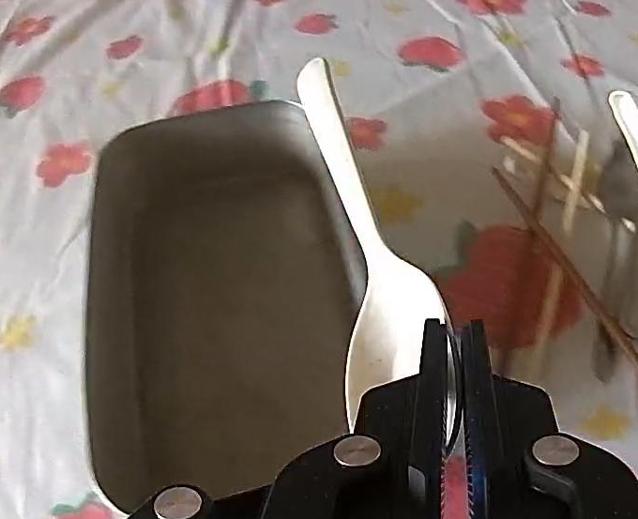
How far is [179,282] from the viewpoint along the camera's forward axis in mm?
304

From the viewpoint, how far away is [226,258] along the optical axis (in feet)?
1.024

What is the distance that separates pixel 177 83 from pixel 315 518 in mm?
398

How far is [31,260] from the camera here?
1.062 ft

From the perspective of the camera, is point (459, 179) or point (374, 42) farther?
point (374, 42)

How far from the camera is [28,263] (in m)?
0.322

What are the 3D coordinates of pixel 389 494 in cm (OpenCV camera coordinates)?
(0.9, 3.5, 8.0)

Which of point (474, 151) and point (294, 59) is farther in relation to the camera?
point (294, 59)

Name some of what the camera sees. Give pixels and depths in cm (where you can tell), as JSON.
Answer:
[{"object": "grey metal tray", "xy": [194, 305], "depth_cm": 29.5}, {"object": "cream plastic spoon", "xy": [351, 202]}]

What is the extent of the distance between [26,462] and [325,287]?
18.1cm

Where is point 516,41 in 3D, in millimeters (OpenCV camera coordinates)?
(157, -178, 427)

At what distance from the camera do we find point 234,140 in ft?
1.056

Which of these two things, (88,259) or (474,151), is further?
(474,151)

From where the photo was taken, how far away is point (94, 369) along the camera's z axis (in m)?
0.222

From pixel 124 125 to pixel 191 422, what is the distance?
0.753 ft

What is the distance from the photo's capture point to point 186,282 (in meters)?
0.304

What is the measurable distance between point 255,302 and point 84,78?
10.80 inches

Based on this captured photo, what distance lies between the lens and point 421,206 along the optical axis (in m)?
0.326
